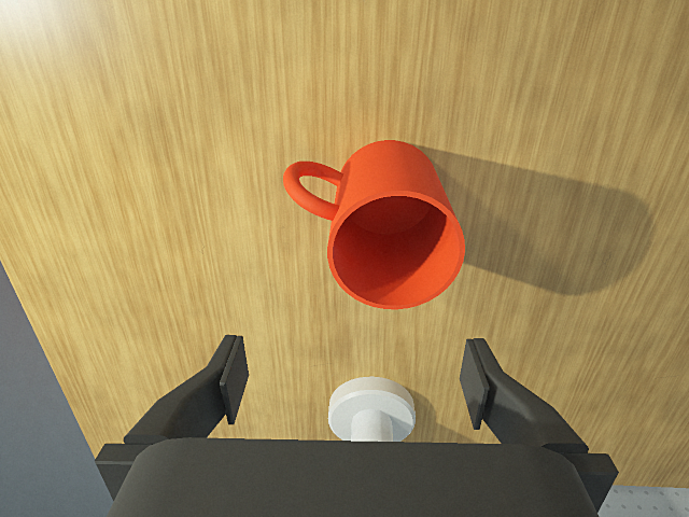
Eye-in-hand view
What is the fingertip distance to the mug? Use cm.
19.4
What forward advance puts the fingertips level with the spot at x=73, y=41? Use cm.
19.4
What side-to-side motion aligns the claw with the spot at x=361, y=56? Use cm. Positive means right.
0.3
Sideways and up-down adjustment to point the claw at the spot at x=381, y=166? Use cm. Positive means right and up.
[1.6, 2.9]
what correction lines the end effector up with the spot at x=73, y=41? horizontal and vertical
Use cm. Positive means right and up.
[-18.8, 9.4]
